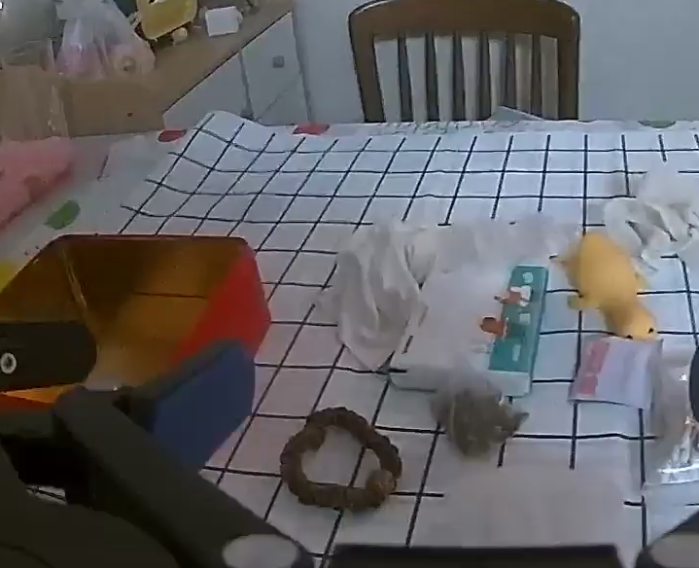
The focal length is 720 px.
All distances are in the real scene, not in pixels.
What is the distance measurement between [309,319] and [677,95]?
1.125m

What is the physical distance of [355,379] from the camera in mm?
457

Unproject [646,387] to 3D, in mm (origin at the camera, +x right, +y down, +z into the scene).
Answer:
(167, 63, 388)

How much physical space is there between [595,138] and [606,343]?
0.343 m

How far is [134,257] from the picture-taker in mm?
544

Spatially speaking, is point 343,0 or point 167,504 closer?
point 167,504

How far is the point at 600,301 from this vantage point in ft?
1.508

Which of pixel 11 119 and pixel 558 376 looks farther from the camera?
pixel 11 119

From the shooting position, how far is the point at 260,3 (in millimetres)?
1365

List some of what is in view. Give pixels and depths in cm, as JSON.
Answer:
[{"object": "bench", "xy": [464, 7], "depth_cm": 123.4}]

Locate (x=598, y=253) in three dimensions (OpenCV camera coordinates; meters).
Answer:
(0.168, -0.019, 0.471)

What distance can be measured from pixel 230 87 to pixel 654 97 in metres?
0.839

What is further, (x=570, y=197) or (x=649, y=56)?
(x=649, y=56)

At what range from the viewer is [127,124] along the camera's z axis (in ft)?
3.033

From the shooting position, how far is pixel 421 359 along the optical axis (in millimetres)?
432

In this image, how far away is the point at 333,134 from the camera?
2.662 feet

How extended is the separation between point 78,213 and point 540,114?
0.882 m

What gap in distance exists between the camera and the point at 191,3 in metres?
1.248
